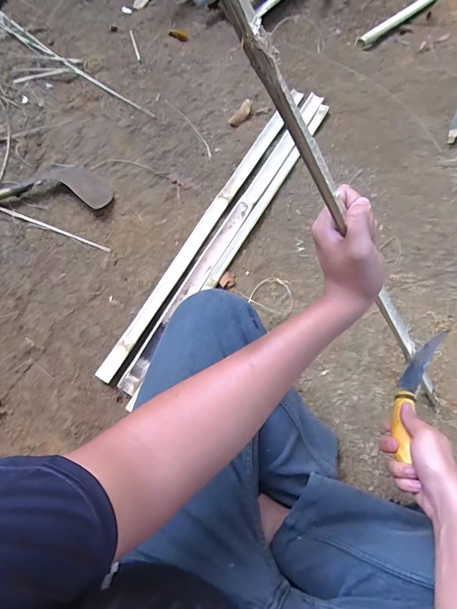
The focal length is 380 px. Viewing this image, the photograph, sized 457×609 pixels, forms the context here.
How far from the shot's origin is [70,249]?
0.875 m

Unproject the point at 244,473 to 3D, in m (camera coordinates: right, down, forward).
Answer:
(0.021, 0.218, 0.492)

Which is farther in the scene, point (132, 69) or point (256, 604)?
point (132, 69)

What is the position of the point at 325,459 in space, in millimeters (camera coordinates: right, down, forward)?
(157, 251, 617)

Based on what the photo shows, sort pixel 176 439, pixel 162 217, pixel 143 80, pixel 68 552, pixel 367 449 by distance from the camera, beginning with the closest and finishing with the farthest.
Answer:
pixel 68 552, pixel 176 439, pixel 367 449, pixel 162 217, pixel 143 80

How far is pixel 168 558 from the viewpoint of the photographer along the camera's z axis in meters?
0.429

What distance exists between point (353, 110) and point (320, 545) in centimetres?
102.0

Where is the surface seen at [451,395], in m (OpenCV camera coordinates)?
(0.430, 0.175, 0.734)

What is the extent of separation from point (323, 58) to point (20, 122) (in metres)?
0.863

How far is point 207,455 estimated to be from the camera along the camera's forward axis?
32.5 cm

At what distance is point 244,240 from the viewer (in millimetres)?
877

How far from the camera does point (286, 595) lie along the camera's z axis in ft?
1.467

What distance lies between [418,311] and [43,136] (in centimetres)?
101.4

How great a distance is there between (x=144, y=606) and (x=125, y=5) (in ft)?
5.023

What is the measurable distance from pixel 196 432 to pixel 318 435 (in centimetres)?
36.6

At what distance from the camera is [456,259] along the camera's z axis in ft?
2.778

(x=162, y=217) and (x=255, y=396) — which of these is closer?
(x=255, y=396)

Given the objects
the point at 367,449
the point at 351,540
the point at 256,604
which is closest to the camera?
the point at 256,604

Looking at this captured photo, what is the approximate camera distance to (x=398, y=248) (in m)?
0.865

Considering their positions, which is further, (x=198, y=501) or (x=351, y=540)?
(x=351, y=540)

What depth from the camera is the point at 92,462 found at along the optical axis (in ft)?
0.935

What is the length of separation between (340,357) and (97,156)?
2.510 feet

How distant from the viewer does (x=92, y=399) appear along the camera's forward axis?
2.507 feet
